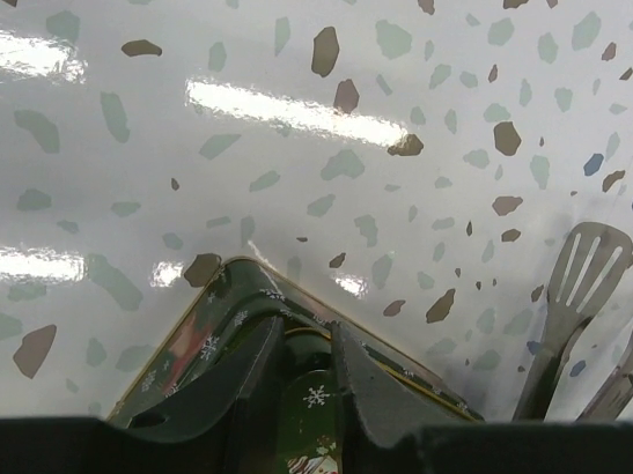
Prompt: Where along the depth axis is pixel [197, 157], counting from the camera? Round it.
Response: 20cm

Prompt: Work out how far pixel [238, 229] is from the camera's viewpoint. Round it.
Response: 21cm

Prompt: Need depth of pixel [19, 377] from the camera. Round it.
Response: 20cm

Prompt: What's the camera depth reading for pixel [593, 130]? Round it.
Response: 26cm

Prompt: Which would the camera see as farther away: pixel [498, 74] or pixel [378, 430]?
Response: pixel [498, 74]

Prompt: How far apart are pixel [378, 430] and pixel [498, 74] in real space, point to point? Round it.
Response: 22cm

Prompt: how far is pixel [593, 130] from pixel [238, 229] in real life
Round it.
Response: 21cm

